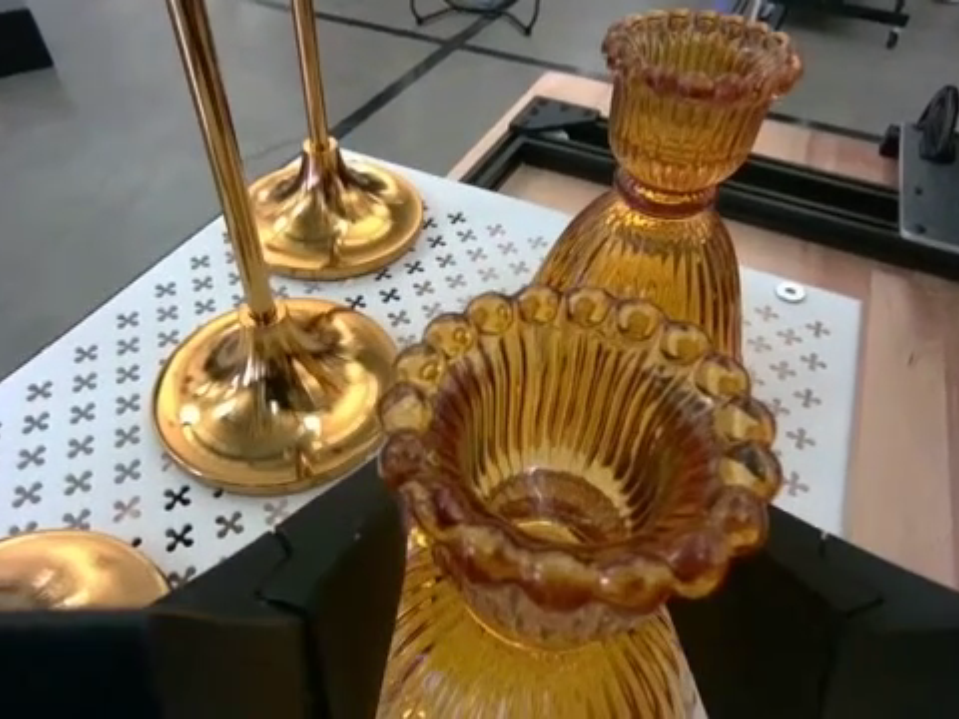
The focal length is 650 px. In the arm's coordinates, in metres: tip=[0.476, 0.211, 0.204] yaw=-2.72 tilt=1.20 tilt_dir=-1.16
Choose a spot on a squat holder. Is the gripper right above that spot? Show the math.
Squat holder: at (574, 478)
Going straight down, the gripper lands at: (529, 479)
Offset right in the picture: about 0.005 m
Offset up in the picture: about -0.012 m
Picture right, in the arm's axes = (cos(yaw), sin(yaw)) = (cos(-2.72), sin(-2.72)) = (-0.912, -0.409)
Picture up, in the arm's axes = (-sin(yaw), cos(yaw)) = (0.409, -0.912)
Move = offset right * picture right + offset up * picture up = 0.005 * (-0.912, -0.409) + (-0.012) * (0.409, -0.912) = (-0.009, 0.009) m
Goal = tip + move = (0.476, 0.211) + (-0.009, 0.009) = (0.467, 0.220) m
Distance to move = sqrt((-0.009)^2 + 0.009^2) = 0.013 m
Lined up (within 0.02 m)? 0.013 < 0.02, so yes
